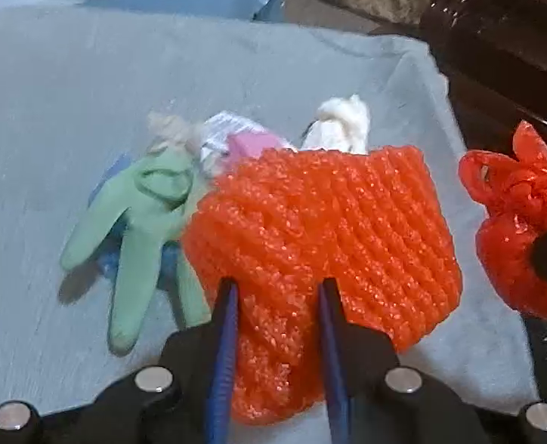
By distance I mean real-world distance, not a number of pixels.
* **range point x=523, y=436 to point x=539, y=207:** 123 millimeters
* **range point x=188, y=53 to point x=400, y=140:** 239 millimeters
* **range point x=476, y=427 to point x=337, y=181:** 88 millimeters
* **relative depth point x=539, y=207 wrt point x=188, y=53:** -306 millimeters
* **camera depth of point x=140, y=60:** 455 millimeters
